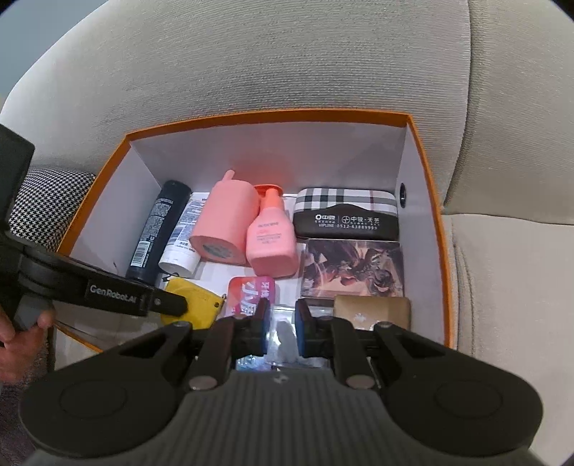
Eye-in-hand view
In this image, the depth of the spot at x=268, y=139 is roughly 23.5 centimeters.
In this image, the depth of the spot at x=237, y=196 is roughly 25.3 centimeters.
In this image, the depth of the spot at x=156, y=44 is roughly 18.8 centimeters.
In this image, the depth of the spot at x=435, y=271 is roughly 14.5 centimeters.
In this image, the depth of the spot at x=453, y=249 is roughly 25.1 centimeters.
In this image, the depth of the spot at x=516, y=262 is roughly 22.6 centimeters.
